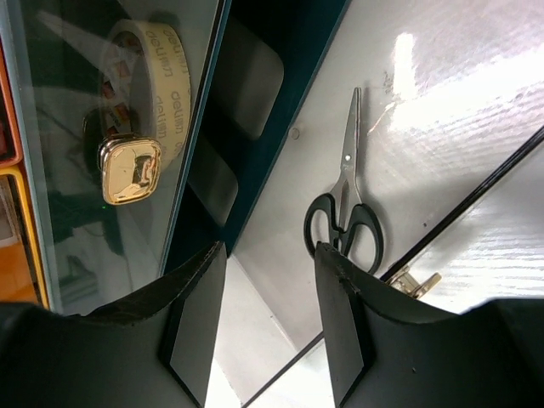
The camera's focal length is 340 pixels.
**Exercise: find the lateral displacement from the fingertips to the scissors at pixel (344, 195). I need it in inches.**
right by 2 in

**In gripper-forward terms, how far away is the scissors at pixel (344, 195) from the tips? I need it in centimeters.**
roughly 6 cm

